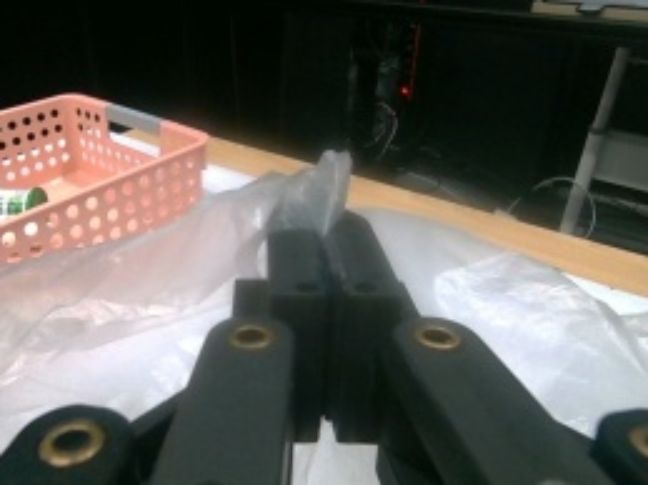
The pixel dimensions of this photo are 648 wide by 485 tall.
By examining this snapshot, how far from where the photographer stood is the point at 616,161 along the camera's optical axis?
157.5 centimetres

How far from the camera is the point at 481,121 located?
6.170 ft

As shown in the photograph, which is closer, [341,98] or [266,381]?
[266,381]

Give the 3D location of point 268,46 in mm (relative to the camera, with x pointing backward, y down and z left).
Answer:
(-1481, -541, 153)

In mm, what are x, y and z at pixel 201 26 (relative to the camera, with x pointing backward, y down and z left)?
(-1473, -601, 341)

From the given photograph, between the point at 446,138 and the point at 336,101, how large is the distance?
484 mm

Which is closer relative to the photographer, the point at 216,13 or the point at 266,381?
the point at 266,381

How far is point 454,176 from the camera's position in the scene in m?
2.030

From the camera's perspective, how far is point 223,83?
159.1 centimetres

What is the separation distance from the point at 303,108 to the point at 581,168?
31.30 inches

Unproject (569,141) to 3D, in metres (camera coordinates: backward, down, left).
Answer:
(-1.656, -0.296, -0.708)

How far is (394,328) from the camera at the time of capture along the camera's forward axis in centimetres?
7.8

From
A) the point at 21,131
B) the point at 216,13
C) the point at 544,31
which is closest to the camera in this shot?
the point at 21,131

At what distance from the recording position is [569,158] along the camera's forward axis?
1670mm

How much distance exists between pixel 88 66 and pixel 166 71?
26.4 cm

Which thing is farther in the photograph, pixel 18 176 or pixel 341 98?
pixel 341 98

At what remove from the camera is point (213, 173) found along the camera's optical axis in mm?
561

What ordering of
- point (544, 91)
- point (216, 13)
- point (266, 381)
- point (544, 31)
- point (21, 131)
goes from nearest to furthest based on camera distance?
1. point (266, 381)
2. point (21, 131)
3. point (544, 31)
4. point (216, 13)
5. point (544, 91)

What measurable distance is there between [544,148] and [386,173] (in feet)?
1.848

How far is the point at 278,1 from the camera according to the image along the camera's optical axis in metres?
1.258

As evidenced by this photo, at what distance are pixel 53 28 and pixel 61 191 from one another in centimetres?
84.8

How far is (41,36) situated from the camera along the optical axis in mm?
1134

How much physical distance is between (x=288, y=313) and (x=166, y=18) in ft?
5.109
